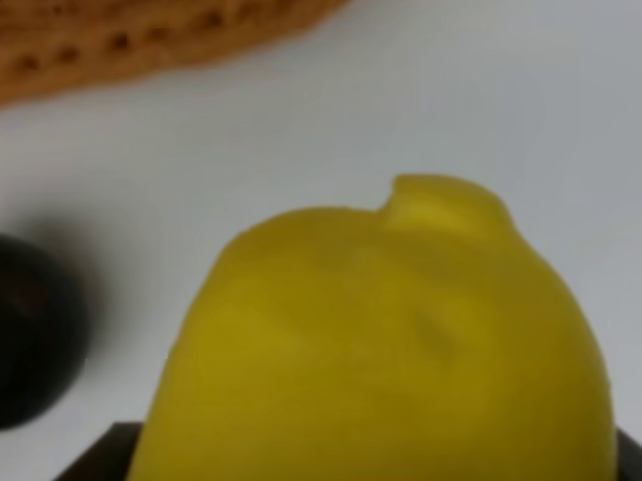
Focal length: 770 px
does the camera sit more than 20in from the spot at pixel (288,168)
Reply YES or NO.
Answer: NO
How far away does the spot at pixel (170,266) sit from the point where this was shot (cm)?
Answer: 28.3cm
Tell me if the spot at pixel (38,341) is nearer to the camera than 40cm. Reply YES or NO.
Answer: YES
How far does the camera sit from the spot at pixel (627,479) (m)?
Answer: 0.110m
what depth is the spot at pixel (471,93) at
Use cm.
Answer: 26.8cm
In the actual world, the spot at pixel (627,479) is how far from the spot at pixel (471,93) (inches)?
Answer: 7.0in
